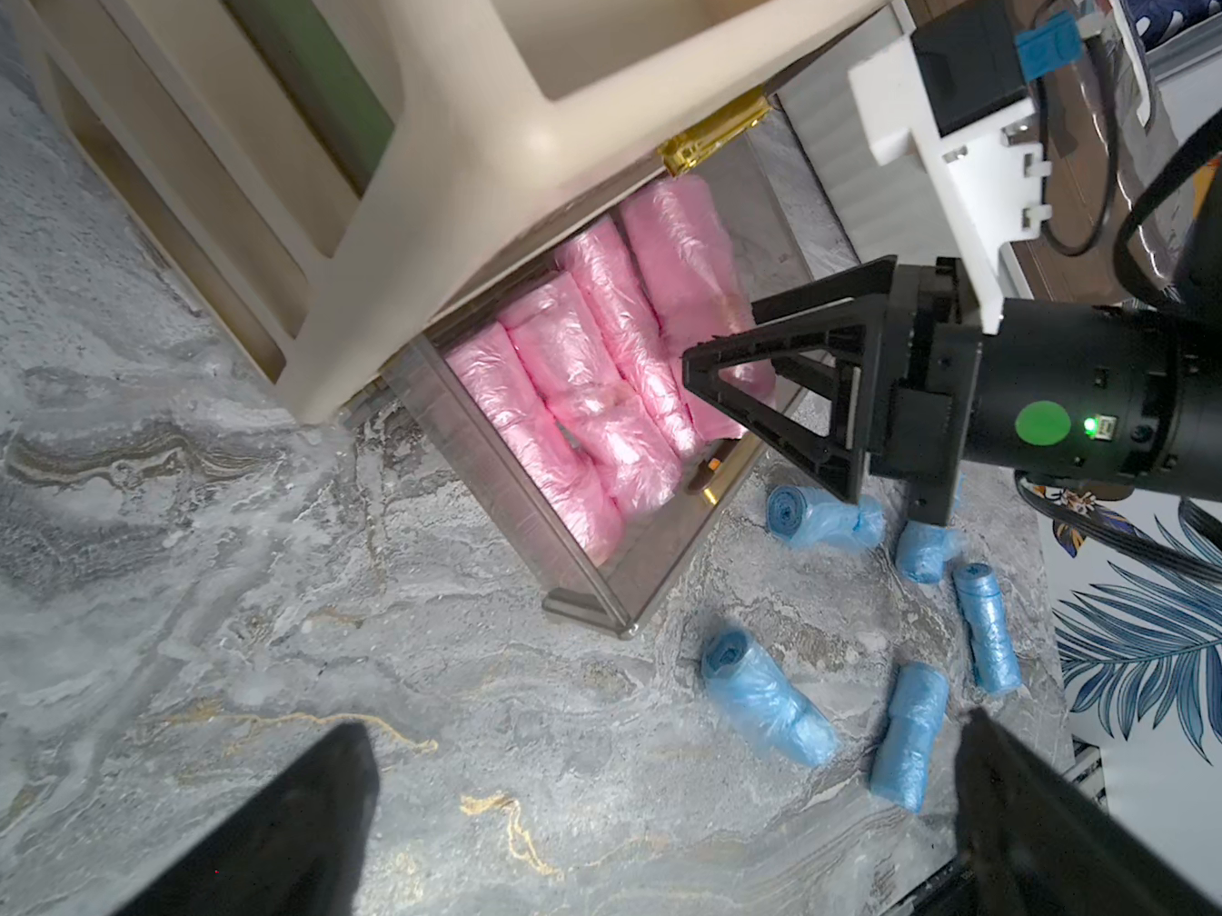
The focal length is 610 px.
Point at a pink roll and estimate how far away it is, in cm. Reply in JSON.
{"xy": [487, 364], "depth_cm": 24.6}
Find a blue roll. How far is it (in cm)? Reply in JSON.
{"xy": [771, 712], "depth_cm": 38.8}
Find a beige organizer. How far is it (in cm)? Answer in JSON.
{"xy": [414, 130], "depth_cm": 8.9}
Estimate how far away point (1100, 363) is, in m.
0.196
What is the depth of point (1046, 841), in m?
0.081
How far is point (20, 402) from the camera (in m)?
0.231
